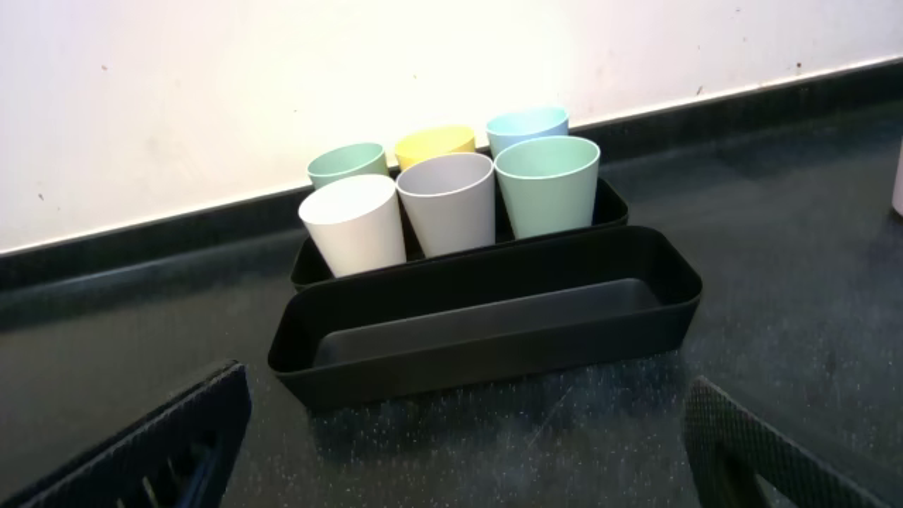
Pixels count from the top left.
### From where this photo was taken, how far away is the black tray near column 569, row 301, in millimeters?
336

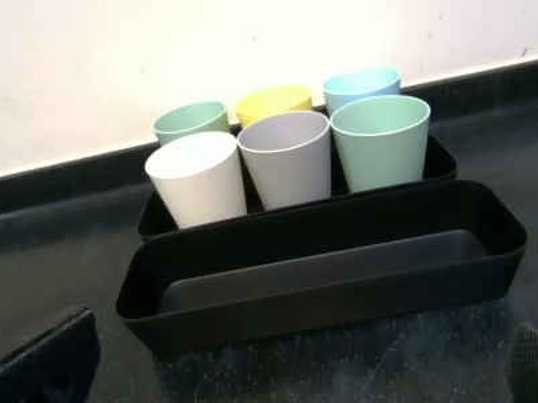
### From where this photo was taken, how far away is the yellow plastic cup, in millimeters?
453

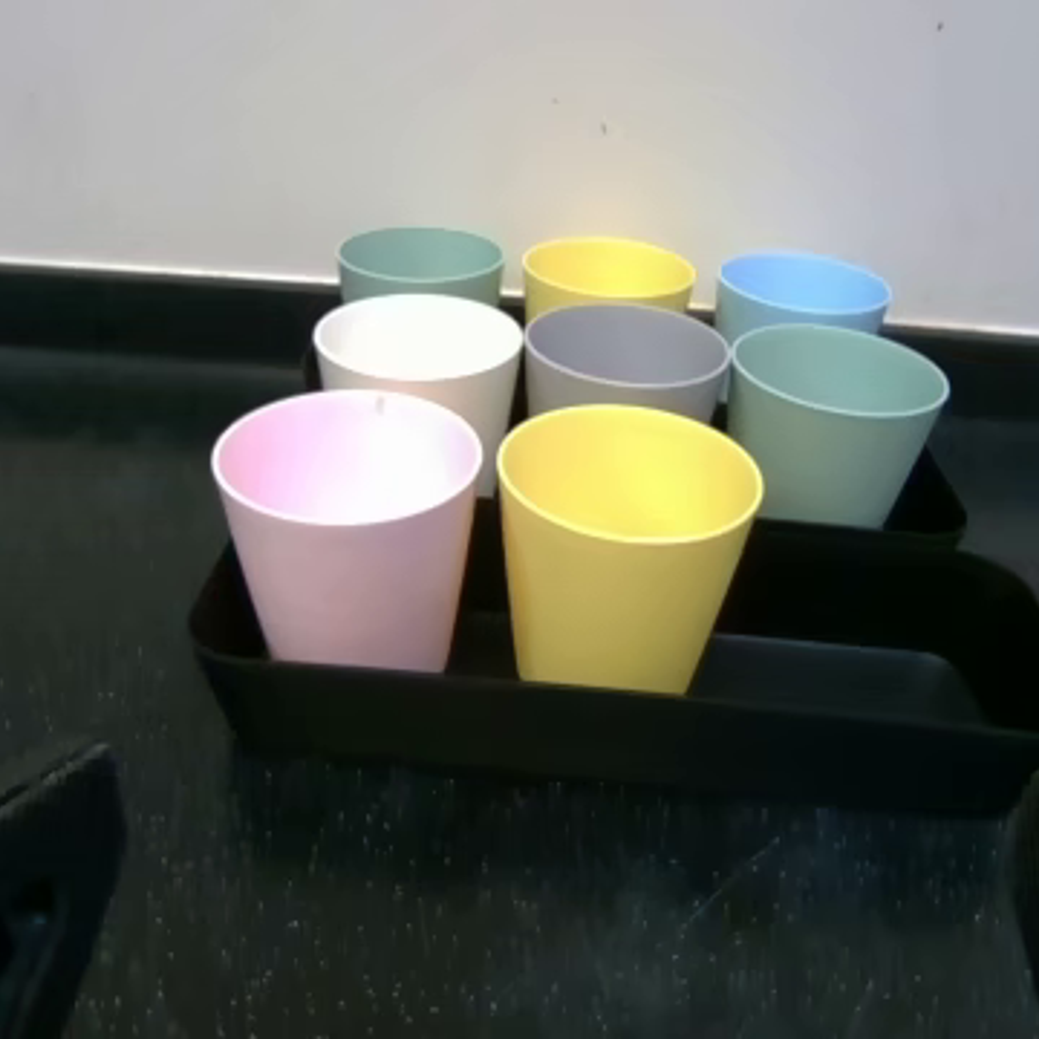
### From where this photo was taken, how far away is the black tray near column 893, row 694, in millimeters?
327

